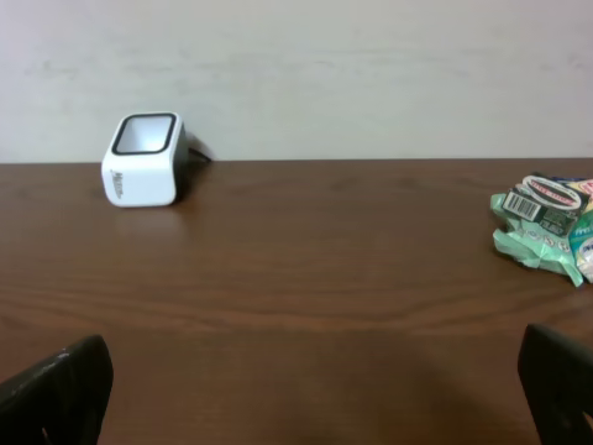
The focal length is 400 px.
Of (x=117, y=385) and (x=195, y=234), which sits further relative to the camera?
(x=195, y=234)

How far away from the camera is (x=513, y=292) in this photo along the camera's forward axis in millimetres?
352

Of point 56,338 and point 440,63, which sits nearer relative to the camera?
point 56,338

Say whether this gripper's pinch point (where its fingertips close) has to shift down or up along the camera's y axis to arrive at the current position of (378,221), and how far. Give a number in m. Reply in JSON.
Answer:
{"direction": "up", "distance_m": 0.035}

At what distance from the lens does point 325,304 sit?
0.350 meters

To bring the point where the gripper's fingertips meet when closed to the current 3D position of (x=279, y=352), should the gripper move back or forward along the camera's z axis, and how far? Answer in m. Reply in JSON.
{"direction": "forward", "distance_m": 0.213}

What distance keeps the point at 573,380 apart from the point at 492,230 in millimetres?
398

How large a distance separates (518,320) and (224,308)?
0.810 ft

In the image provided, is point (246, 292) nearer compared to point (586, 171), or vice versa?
point (246, 292)

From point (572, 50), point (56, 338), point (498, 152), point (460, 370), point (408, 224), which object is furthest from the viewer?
point (498, 152)

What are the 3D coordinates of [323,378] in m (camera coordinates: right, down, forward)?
(0.019, 0.112, 0.287)

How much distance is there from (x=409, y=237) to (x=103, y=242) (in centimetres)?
33.7

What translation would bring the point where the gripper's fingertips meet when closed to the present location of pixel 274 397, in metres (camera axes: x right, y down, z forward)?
(-0.017, 0.086, 0.181)

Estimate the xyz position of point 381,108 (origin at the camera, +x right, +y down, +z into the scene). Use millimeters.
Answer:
(122, -164, 572)

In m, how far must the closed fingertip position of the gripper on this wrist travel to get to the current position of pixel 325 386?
0.204

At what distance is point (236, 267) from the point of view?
401mm

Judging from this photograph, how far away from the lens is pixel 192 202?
0.518 m

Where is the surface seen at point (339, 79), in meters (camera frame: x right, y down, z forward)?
(0.060, -0.198, 0.553)

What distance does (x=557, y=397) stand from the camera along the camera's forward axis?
8.1 cm

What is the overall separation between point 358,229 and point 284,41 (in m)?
0.276

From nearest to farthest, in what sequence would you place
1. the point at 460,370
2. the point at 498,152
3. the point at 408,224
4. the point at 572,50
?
the point at 460,370 → the point at 408,224 → the point at 572,50 → the point at 498,152

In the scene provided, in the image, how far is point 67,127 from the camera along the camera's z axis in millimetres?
619

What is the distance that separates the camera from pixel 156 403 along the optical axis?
0.277 m

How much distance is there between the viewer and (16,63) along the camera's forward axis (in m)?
0.575

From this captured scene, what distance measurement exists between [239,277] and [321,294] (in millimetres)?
83

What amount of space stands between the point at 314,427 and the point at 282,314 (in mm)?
104

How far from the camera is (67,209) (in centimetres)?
51.6
